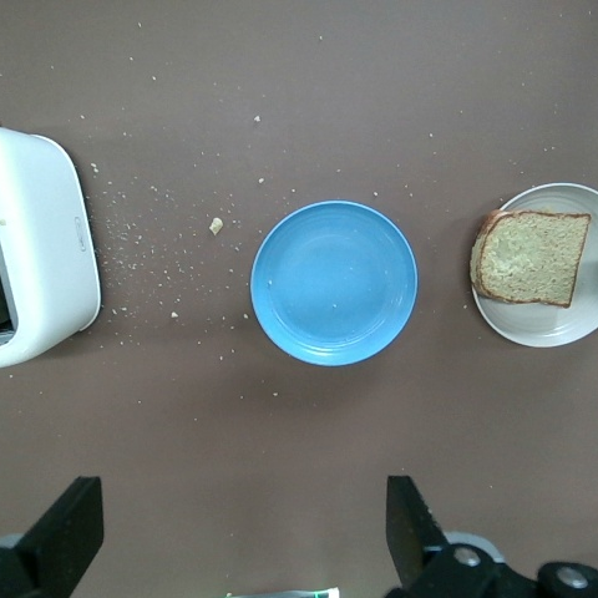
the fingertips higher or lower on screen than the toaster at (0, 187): lower
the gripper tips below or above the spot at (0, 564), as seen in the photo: above
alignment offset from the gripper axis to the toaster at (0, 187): left 8.9 in, up 5.5 in
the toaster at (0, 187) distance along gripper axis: 10.2 in
